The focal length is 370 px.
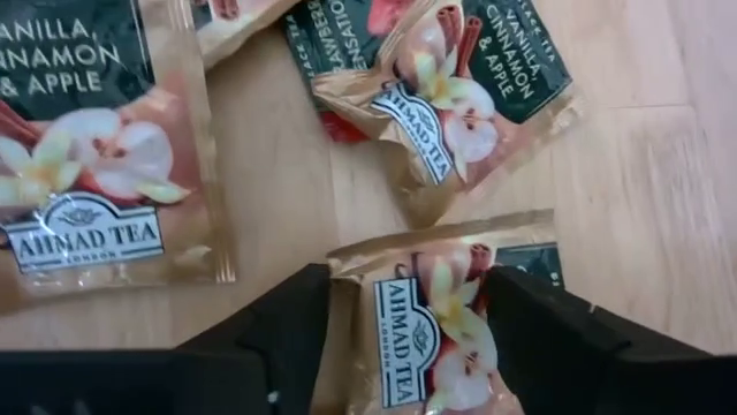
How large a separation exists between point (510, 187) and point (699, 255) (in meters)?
0.072

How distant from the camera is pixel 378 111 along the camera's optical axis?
0.327ft

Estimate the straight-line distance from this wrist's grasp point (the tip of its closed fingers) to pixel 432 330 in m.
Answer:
0.021

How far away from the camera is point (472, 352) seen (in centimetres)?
9.6

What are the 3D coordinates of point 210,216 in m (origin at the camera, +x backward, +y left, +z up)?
(-0.089, 0.038, -0.002)

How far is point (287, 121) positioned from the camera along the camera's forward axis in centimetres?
9.8

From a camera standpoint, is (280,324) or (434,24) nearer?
(280,324)

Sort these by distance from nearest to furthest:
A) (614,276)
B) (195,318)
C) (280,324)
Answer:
(280,324) → (195,318) → (614,276)

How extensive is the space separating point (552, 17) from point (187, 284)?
0.428 feet

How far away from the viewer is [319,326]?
0.294ft

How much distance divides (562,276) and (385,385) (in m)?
0.056

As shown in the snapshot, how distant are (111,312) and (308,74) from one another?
0.076m

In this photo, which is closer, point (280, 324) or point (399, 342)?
point (280, 324)

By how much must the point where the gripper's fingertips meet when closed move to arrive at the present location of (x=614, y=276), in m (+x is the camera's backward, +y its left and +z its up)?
(-0.004, -0.064, -0.002)

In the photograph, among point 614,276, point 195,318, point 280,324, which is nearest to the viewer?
point 280,324

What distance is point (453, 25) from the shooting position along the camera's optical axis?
105mm

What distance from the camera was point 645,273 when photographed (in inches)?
4.54

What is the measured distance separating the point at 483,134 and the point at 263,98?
6.1 centimetres

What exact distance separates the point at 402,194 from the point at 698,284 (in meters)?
0.104

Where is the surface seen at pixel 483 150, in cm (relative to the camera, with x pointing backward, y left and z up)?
(-10.4, -3.2, 1.6)

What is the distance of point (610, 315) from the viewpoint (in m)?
0.071

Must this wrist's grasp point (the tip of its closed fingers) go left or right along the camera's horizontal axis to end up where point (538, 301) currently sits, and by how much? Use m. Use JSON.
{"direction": "right", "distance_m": 0.025}

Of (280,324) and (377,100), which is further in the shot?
(377,100)

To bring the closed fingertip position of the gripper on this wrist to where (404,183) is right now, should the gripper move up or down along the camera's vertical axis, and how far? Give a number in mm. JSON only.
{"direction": "up", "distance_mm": 25}

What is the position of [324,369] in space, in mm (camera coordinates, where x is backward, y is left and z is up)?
(-93, 12, -40)

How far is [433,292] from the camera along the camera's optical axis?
0.092 metres

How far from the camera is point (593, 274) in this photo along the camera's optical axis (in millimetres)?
112
